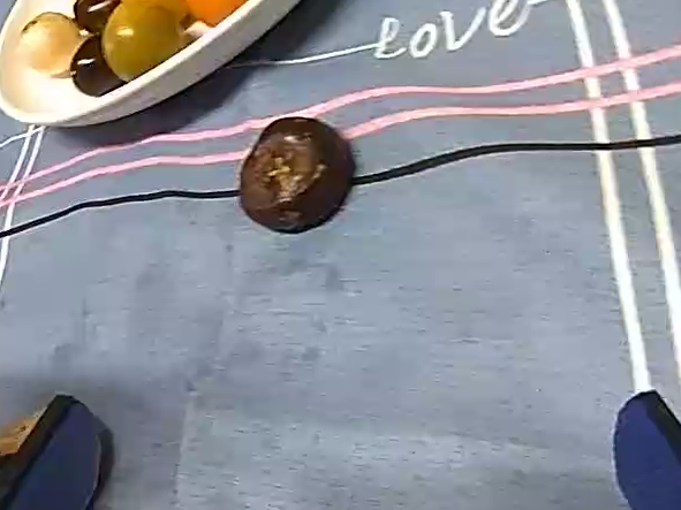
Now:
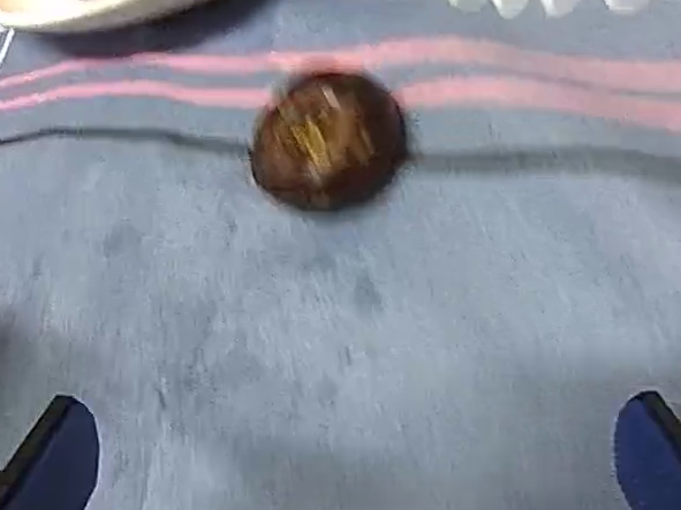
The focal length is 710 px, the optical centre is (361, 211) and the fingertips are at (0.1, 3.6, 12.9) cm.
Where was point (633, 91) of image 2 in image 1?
[519, 99]
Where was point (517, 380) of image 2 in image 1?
[448, 323]
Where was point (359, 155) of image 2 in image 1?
[317, 178]
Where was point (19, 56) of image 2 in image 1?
[49, 152]
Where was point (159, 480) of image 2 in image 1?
[189, 446]
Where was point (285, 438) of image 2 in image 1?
[283, 394]
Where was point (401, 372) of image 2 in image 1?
[363, 332]
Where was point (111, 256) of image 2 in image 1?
[143, 290]
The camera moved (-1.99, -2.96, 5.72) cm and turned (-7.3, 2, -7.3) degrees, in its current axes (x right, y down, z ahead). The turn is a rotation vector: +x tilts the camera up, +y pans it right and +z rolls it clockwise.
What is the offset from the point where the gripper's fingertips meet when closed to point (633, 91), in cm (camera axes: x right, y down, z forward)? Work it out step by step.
Same point in image 1: (519, 99)
Lens distortion: too large to triangulate
Depth by eye ~ 17.7 cm
Right of the camera ~ 7.2 cm
Down from the camera ~ -3.2 cm
Offset = (right, down, depth) - fingertips = (7.2, -3.2, 17.7) - (0.1, 3.6, 12.9) = (7.1, -6.8, 4.8) cm
Between the fingers? no
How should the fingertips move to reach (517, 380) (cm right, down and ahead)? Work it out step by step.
Same point in image 1: (448, 323)
Lens distortion: small
Corrected for the turn = (448, 323) rotated by (7.3, -2, 7.3) degrees = (413, 240)
Disparity in y = 240 - 380 = -140 px
Pixels from centre = 240 - 211 = 29 px
Depth = (focal length * move down - pixels from centre * move ahead) / disparity = (710 * (-2.96) - 29 * 5.72) / (-140) = (-2101.6 - 165.88) / (-140) = -2267.48 / (-140) = 16.2 cm
Right of the camera ~ 3.7 cm
Down from the camera ~ 4.0 cm
Offset = (right, down, depth) - fingertips = (3.7, 4.0, 16.2) - (0.1, 3.6, 12.9) = (3.6, 0.4, 3.3) cm
Between the fingers? no
